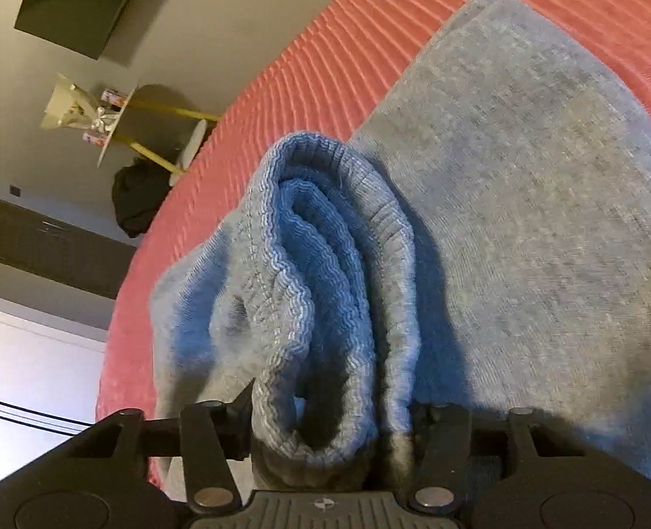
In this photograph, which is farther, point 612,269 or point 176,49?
point 176,49

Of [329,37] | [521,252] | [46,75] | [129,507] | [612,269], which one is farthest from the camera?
[46,75]

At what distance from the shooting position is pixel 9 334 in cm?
117.9

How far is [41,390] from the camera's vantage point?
1.24 metres

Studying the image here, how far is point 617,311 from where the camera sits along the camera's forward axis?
0.298 feet

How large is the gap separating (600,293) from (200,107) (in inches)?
83.19

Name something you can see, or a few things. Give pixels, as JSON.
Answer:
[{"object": "yellow-legged side table", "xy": [118, 125]}, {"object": "bunched ribbed cuffs", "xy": [314, 281]}]

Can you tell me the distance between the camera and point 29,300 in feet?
7.28

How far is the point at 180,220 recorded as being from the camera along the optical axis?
1.836 feet

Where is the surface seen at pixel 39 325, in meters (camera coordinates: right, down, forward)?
(-1.249, 0.228, 1.263)

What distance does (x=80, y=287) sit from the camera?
7.907ft

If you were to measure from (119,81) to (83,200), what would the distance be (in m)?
0.97

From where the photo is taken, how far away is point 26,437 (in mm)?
1174

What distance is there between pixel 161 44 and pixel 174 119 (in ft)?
1.47

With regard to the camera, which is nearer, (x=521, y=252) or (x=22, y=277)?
(x=521, y=252)

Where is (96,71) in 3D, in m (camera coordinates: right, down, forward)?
(-1.202, -1.064, 1.516)

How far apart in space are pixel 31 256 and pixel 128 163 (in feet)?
3.73

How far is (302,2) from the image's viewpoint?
4.752ft
